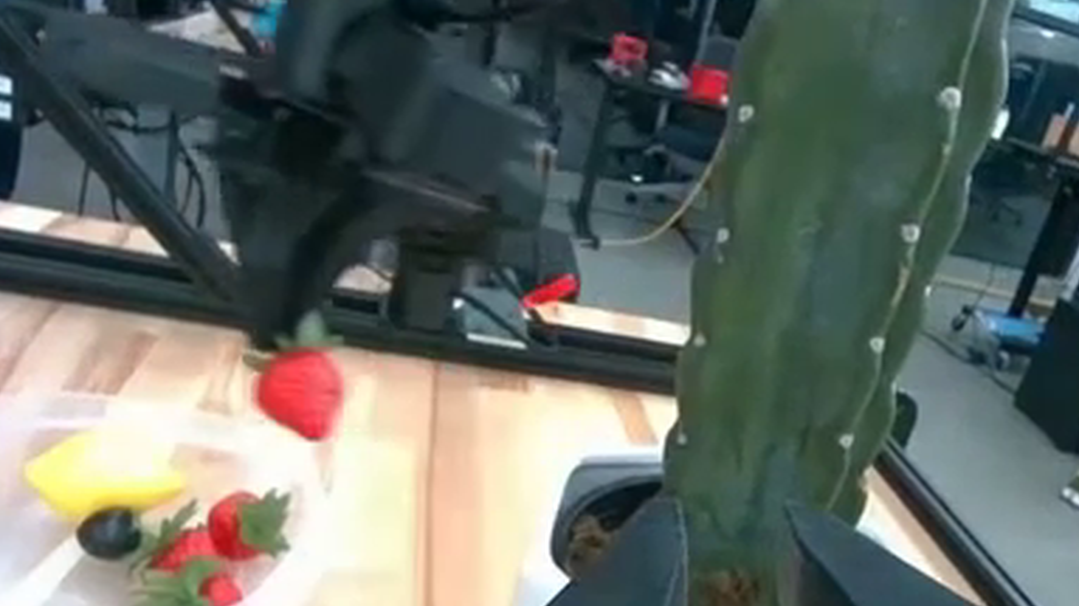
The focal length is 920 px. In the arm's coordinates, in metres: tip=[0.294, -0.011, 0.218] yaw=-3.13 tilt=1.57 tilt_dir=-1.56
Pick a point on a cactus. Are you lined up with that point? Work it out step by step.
Cactus: at (855, 190)
Going straight down, the gripper lands: below the image
Error right in the image ≈ 0.022 m
Error up in the image ≈ 0.106 m
Image right, in the arm's axes = (cos(yaw), sin(yaw)) = (cos(-3.13), sin(-3.13)) = (-1.000, -0.012)
Image up, in the arm's axes = (-sin(yaw), cos(yaw)) = (0.012, -1.000)
Move = error right × image right + error up × image up = 0.022 × (-1.000, -0.012) + 0.106 × (0.012, -1.000) = (-0.021, -0.106) m
Target = tip + move = (0.294, -0.011) + (-0.021, -0.106) = (0.273, -0.117) m
Length of the move = √((-0.021)² + (-0.106)²) = 0.108 m
Lined up (within 0.02 m)? 0.108 ≥ 0.02, so no
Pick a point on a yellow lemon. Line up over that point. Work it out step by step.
Yellow lemon: at (102, 469)
Going straight down, the gripper lands: below the image
Error right in the image ≈ -0.228 m
Error up in the image ≈ 0.275 m
Image right, in the arm's axes = (cos(yaw), sin(yaw)) = (cos(-3.13), sin(-3.13)) = (-1.000, -0.012)
Image up, in the arm's axes = (-sin(yaw), cos(yaw)) = (0.012, -1.000)
Move = error right × image right + error up × image up = -0.228 × (-1.000, -0.012) + 0.275 × (0.012, -1.000) = (0.231, -0.272) m
Target = tip + move = (0.294, -0.011) + (0.231, -0.272) = (0.525, -0.283) m
Length of the move = √(0.231² + (-0.272)²) = 0.357 m
Lined up before moving (within 0.02 m)? 0.357 ≥ 0.02, so no
